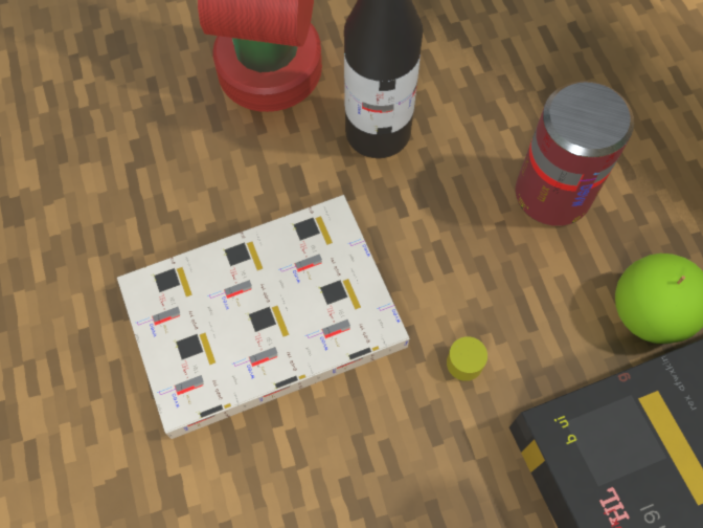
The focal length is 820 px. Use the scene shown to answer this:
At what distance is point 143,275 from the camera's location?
667mm

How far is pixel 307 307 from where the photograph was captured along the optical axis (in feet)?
2.15

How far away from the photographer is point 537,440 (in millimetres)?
585

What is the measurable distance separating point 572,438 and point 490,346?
0.355 ft

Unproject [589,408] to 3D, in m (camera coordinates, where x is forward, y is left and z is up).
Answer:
(0.594, -0.170, -0.103)

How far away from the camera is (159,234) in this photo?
0.71 metres

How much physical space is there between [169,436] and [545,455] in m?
0.28

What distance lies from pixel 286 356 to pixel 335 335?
0.04 meters

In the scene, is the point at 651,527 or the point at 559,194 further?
the point at 559,194

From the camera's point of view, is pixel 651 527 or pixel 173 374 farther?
pixel 173 374

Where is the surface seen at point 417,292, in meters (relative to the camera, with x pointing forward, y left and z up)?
(0.685, -0.055, -0.024)

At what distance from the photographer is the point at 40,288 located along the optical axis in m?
0.69

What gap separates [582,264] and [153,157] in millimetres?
389

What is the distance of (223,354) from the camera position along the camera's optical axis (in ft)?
2.10

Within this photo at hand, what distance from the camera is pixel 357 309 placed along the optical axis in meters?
0.66

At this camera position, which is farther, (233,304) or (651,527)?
(233,304)

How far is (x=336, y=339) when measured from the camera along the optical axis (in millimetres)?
645
